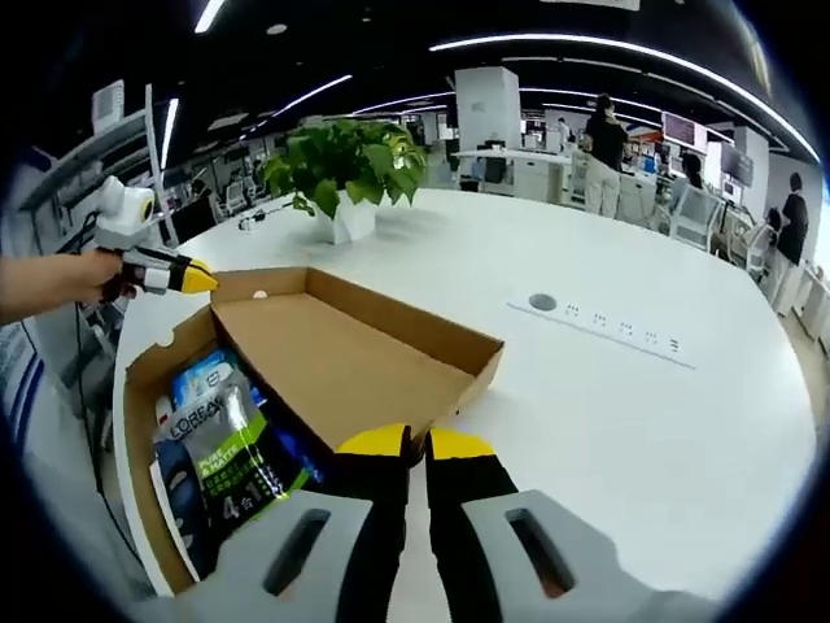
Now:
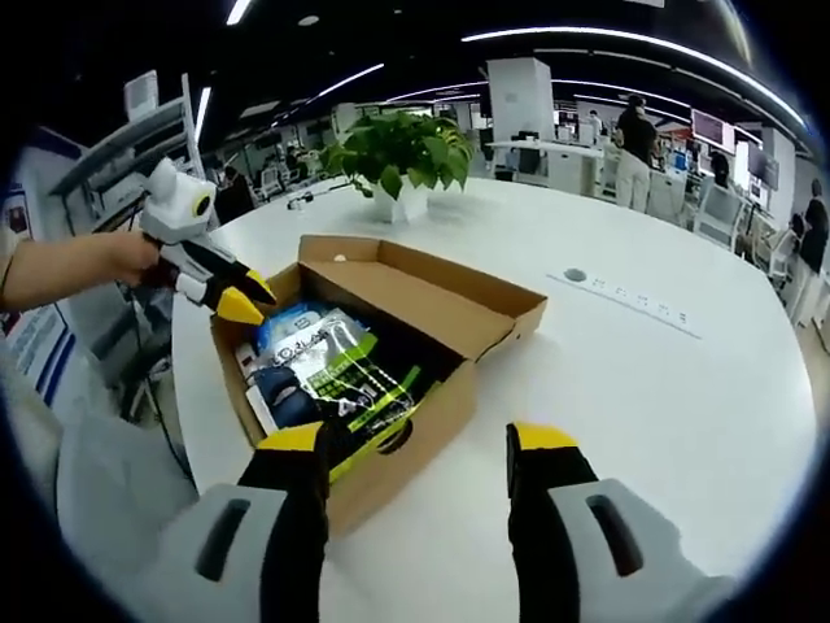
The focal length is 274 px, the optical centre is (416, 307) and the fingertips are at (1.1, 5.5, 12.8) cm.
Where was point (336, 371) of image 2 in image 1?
[224, 458]
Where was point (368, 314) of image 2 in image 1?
[263, 383]
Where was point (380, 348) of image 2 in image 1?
[268, 435]
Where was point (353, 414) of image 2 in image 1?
[236, 519]
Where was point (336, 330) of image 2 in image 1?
[232, 400]
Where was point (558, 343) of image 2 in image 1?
[519, 395]
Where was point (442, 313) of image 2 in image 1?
[375, 369]
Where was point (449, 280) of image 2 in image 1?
[386, 322]
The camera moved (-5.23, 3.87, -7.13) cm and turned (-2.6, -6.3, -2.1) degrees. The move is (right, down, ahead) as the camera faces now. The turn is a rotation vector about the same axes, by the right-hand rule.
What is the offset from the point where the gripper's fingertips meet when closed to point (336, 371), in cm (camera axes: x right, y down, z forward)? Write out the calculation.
Same point in image 1: (224, 458)
Lens distortion: too large to triangulate
Depth by eye ≈ 22.3 cm
Right of the camera ≈ -6.9 cm
Down from the camera ≈ 5.5 cm
Offset = (right, down, depth) - fingertips = (-6.9, 5.5, 22.3) - (1.1, 5.5, 12.8) = (-8.0, 0.0, 9.5) cm
If I closed now, would that point be between the fingertips? no
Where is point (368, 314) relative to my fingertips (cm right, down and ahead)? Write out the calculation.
Same point in image 1: (263, 383)
Lens distortion: too large to triangulate
Depth by eye ≈ 26.8 cm
Right of the camera = (x - centre x) · depth / focal length = (368 - 416) · 26.8 / 274 = -4.7 cm
Down from the camera = (y - centre y) · depth / focal length = (314 - 307) · 26.8 / 274 = 0.7 cm
Offset = (right, down, depth) - fingertips = (-4.7, 0.7, 26.8) - (1.1, 5.5, 12.8) = (-5.8, -4.8, 14.0) cm
If I closed now, would that point be between the fingertips? no
